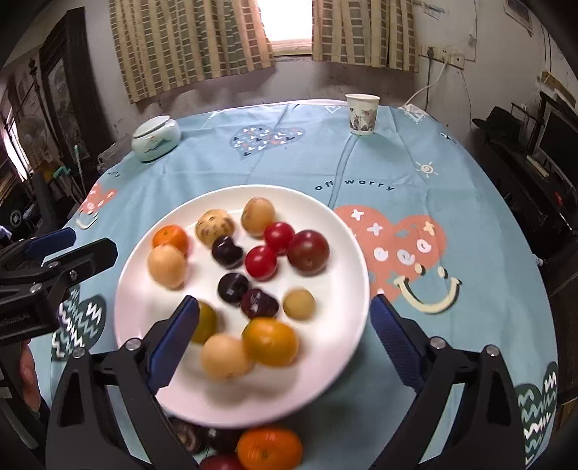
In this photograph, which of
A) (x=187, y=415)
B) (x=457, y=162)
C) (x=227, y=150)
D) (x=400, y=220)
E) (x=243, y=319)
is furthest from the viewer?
(x=227, y=150)

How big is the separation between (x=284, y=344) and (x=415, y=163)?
1.137 ft

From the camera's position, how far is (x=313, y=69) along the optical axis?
0.83 m

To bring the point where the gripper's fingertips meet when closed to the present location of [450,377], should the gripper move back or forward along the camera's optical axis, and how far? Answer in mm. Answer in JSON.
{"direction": "back", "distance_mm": 84}

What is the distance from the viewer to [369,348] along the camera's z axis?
0.540 ft

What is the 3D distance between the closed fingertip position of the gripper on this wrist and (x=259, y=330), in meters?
0.04

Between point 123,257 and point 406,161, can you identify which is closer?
point 123,257

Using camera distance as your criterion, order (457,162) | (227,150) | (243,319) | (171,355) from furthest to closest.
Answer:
1. (227,150)
2. (457,162)
3. (243,319)
4. (171,355)

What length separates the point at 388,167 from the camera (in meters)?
0.32

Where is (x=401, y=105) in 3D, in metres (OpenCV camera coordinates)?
(0.582, -0.661, 0.863)

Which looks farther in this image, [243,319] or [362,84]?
[362,84]

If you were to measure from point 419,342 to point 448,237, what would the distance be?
8.45 inches

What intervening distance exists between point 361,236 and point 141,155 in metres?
0.53

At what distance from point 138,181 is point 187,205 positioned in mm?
256

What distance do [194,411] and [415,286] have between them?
0.23m

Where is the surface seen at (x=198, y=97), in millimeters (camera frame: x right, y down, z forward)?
(-486, -767, 982)

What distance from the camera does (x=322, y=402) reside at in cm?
13.9

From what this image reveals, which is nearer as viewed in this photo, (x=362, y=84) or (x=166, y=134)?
(x=166, y=134)

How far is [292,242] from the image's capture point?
20.2cm

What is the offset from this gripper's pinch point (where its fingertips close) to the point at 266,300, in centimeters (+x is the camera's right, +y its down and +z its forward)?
(-1.7, 1.6, 4.6)

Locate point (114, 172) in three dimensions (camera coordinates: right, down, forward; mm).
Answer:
(-466, -174, 450)

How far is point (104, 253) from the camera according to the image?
100mm

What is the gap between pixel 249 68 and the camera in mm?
772

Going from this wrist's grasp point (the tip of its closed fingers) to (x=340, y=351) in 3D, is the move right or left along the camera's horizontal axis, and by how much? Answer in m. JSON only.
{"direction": "right", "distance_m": 0.039}

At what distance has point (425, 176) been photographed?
11.55 inches

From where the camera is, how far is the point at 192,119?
24.18 inches

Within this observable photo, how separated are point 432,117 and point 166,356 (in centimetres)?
71.5
